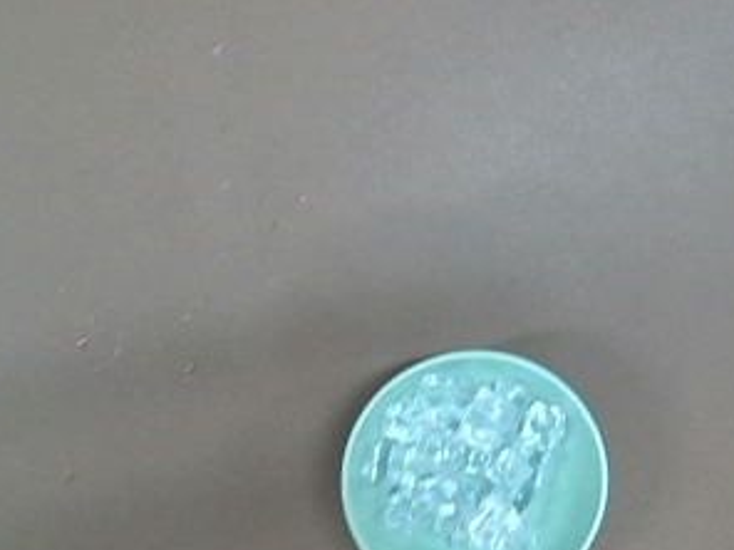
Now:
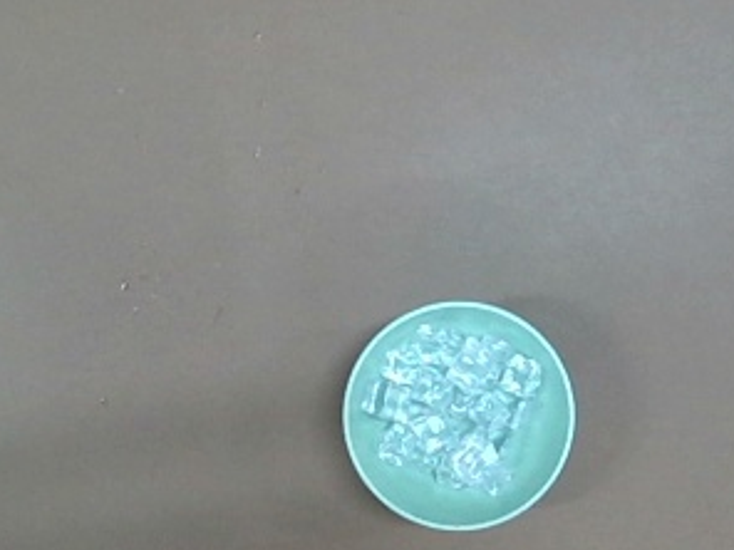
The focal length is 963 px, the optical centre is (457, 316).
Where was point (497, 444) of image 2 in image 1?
[519, 506]
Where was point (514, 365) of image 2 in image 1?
[534, 415]
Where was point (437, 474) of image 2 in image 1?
[452, 543]
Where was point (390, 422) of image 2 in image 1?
[396, 487]
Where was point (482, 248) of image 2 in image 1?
[489, 280]
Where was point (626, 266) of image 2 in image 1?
[655, 291]
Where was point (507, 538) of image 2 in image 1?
out of view
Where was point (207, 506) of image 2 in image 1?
out of view
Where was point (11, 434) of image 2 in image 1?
out of view
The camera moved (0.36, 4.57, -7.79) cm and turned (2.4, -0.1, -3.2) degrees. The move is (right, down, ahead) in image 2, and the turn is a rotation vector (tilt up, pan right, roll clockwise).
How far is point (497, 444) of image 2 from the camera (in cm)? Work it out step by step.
Match in image 1: (519, 506)
Lens distortion: small
With the camera's turn undone = (519, 506) rotated by (-2.4, 0.1, 3.2) degrees = (509, 552)
Disparity in y = 552 - 444 = 108 px
Pixels from centre = 552 - 316 = 236 px
Depth = (focal length * move down - pixels from centre * move ahead) / disparity = (963 * 4.57 - 236 * (-7.79)) / 108 = (4400.91 - (-1838.44)) / 108 = 6239.35 / 108 = 57.8 cm
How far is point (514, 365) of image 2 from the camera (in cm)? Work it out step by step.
Match in image 1: (534, 415)
Lens distortion: small
With the camera's turn undone = (534, 415) rotated by (-2.4, 0.1, 3.2) degrees = (529, 460)
Disparity in y = 460 - 365 = 95 px
Pixels from centre = 460 - 316 = 144 px
Depth = (focal length * move down - pixels from centre * move ahead) / disparity = (963 * 4.57 - 144 * (-7.79)) / 95 = (4400.91 - (-1121.76)) / 95 = 5522.67 / 95 = 58.1 cm
